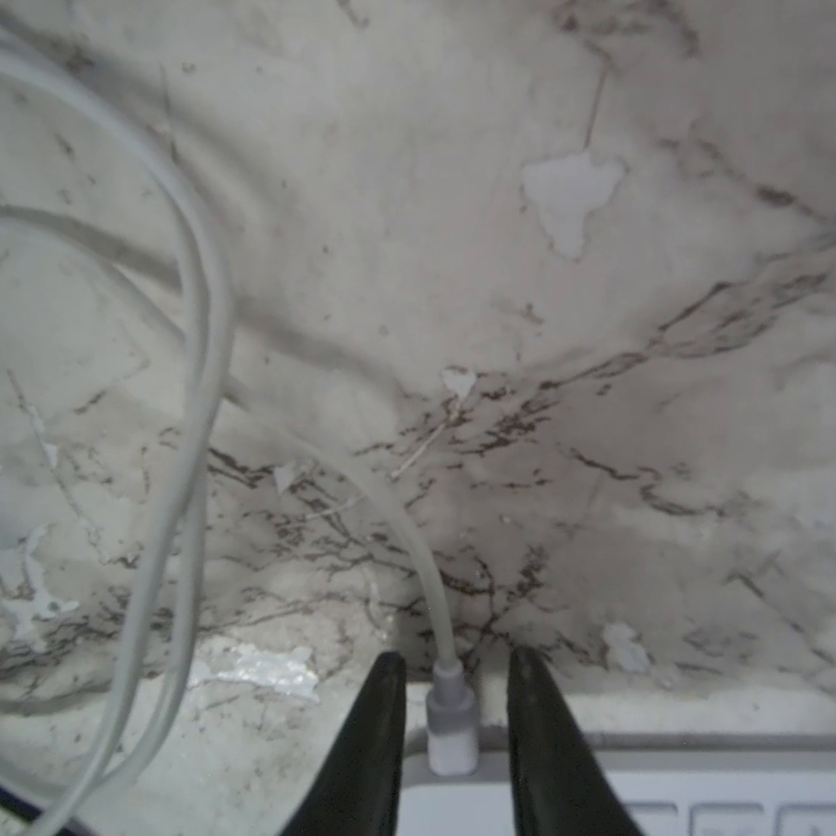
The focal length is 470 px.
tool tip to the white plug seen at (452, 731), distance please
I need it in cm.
0.9
